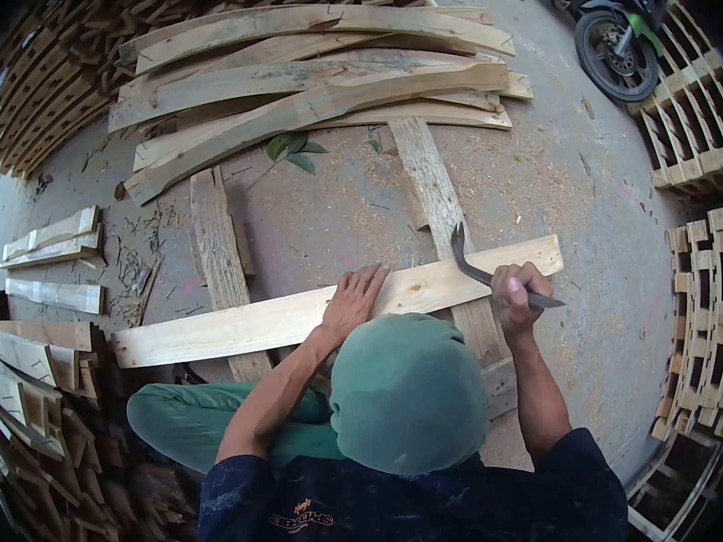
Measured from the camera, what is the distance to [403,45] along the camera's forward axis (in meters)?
0.644

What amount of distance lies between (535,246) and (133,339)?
3.334ft

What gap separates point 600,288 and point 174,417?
1239 mm

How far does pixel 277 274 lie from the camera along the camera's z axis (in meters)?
0.645

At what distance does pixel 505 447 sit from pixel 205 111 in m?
1.402

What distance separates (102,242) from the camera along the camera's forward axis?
62.9 centimetres

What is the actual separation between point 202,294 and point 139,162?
0.480 meters

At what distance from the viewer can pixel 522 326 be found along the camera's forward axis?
0.971 ft

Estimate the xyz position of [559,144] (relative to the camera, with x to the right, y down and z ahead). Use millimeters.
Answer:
(752, -477, 769)

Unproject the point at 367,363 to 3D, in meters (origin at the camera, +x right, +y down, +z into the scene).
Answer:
(0.004, 0.059, 0.170)

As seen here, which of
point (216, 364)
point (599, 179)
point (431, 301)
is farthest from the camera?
point (599, 179)

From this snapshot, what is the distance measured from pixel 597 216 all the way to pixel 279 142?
44.36 inches

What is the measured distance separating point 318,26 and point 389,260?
67.5 centimetres

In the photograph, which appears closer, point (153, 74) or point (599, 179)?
point (153, 74)

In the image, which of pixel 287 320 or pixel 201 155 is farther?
pixel 201 155

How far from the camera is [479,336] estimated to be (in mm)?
586

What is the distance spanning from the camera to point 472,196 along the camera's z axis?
707 millimetres

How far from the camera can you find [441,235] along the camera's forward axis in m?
0.593

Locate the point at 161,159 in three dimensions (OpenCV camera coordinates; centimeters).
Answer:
(-54.6, -30.7, 57.1)

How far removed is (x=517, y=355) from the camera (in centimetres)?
33.8

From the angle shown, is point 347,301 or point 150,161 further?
point 150,161

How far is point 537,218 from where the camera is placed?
724 mm

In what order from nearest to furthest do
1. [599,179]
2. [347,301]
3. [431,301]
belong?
[347,301], [431,301], [599,179]
